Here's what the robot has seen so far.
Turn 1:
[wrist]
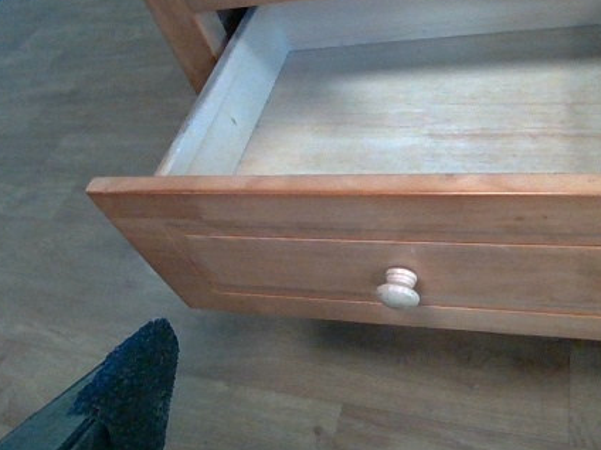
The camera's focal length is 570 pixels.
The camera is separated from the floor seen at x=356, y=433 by 0.62 m.
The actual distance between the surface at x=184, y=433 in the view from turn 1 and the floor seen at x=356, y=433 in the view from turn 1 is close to 0.21 m.
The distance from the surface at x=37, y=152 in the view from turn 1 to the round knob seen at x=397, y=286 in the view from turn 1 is 1.08 m.
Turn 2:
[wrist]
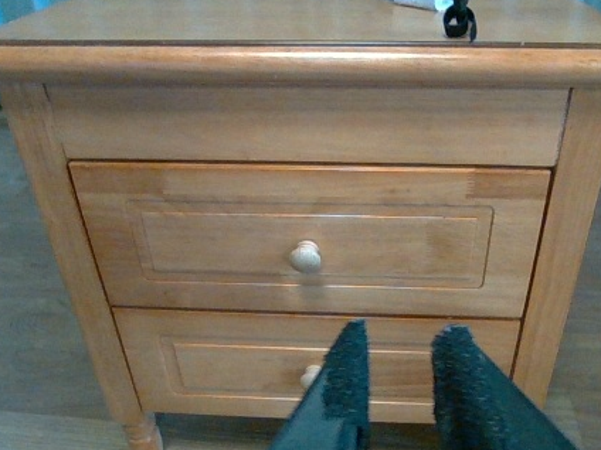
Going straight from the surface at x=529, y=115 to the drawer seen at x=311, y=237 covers 0.19 m.
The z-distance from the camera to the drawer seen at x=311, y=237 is 0.46 m.
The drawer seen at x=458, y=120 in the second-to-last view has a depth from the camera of 0.44 m.
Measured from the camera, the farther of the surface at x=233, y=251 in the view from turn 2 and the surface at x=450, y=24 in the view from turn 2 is the surface at x=233, y=251 in the view from turn 2.
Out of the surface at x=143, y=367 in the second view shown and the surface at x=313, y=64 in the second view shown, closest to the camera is the surface at x=313, y=64 in the second view shown.
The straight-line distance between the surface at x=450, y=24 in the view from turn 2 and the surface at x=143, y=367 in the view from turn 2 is 0.43 m.
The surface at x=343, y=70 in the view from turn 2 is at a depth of 0.38 m.
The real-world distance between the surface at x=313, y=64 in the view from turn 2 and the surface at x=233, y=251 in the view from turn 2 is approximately 0.18 m.
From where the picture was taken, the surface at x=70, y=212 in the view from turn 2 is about 0.48 m away.
